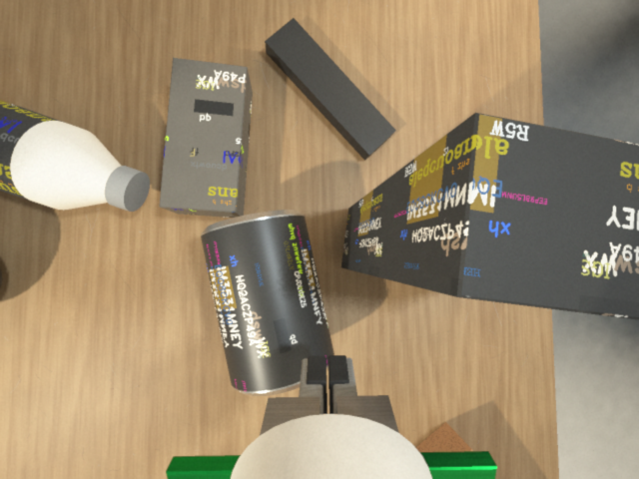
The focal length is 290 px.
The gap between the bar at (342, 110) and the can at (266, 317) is 3.2 inches.
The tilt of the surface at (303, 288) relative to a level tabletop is 41 degrees.
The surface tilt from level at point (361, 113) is 0 degrees.
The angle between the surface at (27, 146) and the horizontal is 7 degrees.
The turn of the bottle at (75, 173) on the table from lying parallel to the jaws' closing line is 20 degrees.
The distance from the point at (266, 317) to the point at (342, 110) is 7.1 inches.
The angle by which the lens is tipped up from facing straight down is 7 degrees.
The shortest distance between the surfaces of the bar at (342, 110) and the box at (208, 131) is 1.3 inches.
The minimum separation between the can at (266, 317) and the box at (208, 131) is 0.3 inches.
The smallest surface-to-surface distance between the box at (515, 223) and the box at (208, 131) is 3.5 inches.
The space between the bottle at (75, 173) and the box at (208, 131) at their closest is 0.6 inches.
